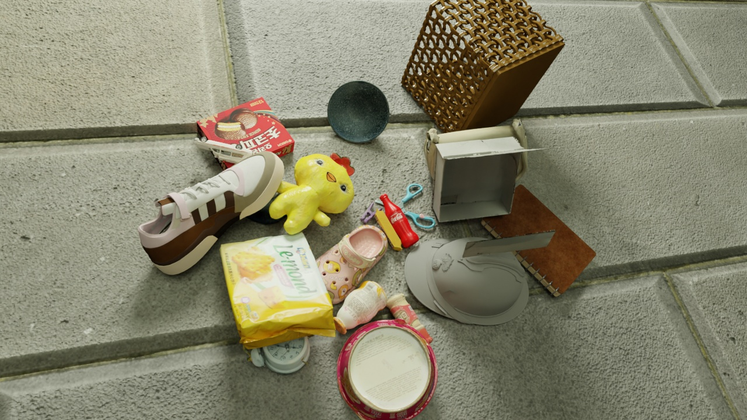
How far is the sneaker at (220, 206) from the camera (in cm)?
95.4
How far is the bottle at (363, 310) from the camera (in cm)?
97.7
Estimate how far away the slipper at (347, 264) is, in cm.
101.4
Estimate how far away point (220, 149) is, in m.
1.026
